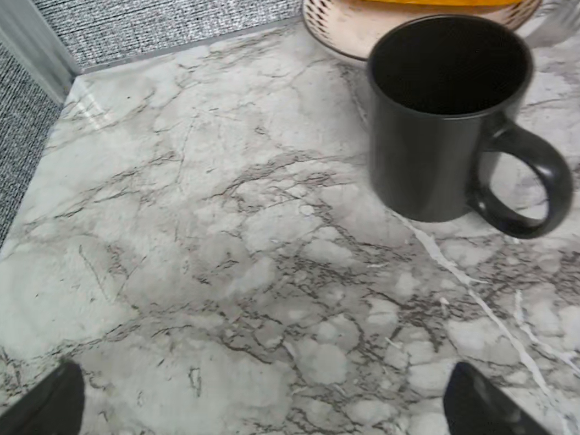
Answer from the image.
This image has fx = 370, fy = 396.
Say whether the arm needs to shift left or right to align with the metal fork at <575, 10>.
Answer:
right
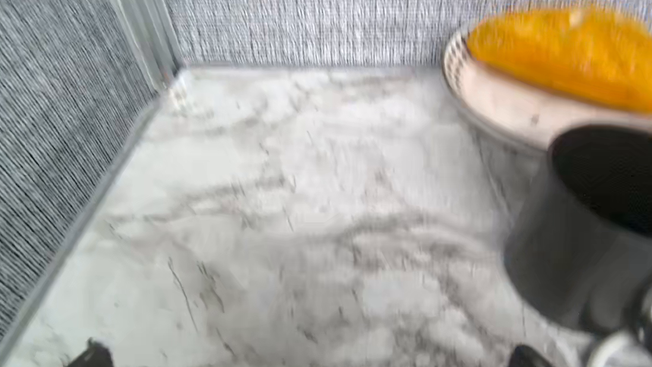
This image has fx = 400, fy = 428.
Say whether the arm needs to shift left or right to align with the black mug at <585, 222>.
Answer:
right
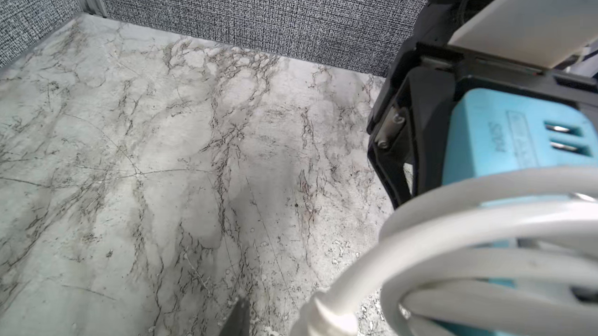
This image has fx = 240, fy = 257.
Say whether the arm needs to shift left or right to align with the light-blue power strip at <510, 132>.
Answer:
right
